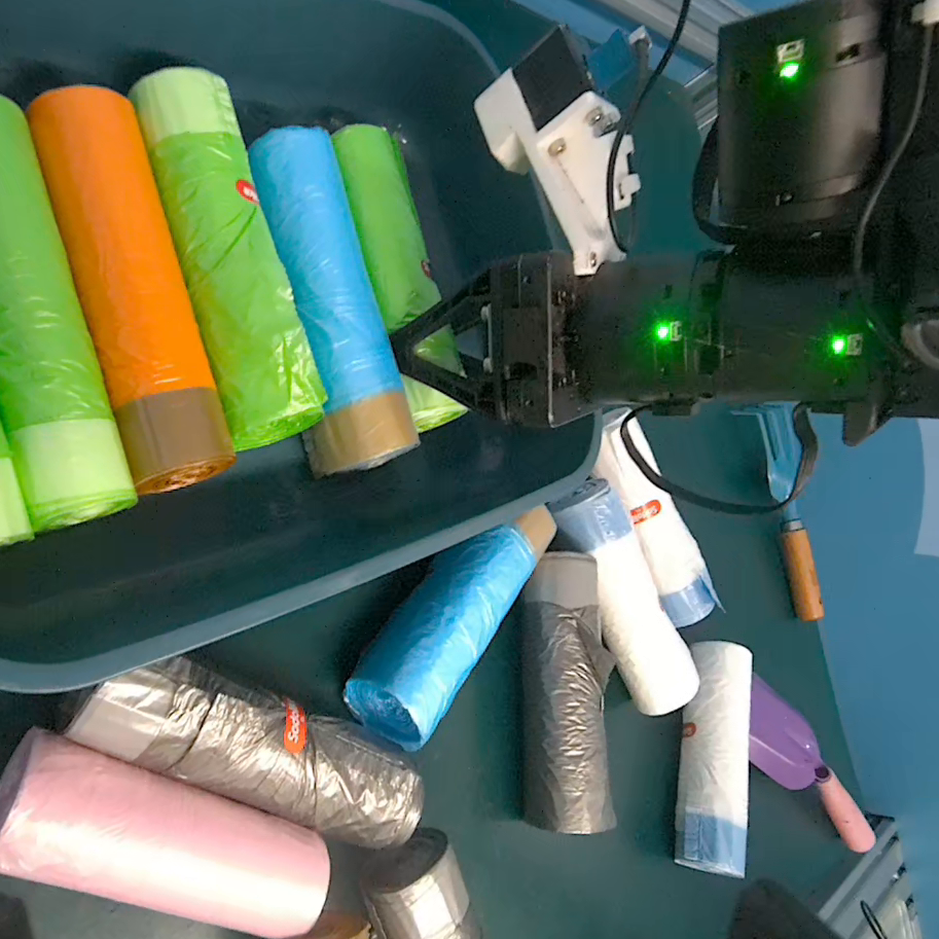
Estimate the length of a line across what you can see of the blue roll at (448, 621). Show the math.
Physical size ≈ 4.5 cm
Edge pixels: (409, 596), (486, 646)
Apparent size = sqrt((486 - 409)^2 + (646 - 596)^2) = 92 px
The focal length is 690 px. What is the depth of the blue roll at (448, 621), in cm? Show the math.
Depth = focal length * physical size / apparent size = 690 * 4.5 / 92 = 33.8 cm
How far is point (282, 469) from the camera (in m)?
0.338
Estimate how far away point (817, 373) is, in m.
0.238
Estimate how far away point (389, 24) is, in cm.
34.5
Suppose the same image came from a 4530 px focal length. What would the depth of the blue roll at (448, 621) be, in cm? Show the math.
Depth = focal length * physical size / apparent size = 4530 * 4.5 / 92 = 221.6 cm
